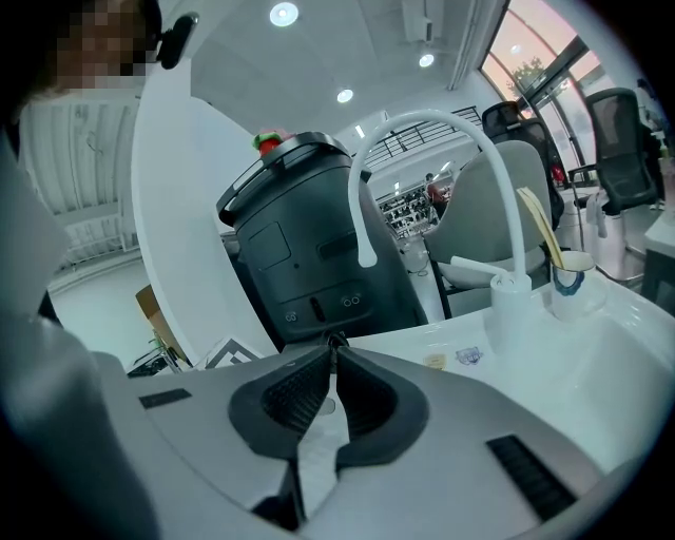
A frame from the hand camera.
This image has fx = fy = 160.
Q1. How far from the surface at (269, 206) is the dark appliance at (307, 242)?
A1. 17.7 cm

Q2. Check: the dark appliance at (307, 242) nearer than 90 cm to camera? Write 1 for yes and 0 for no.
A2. 1

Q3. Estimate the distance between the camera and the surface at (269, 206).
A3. 46.7 cm

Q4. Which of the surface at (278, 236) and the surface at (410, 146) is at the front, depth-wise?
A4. The surface at (278, 236)

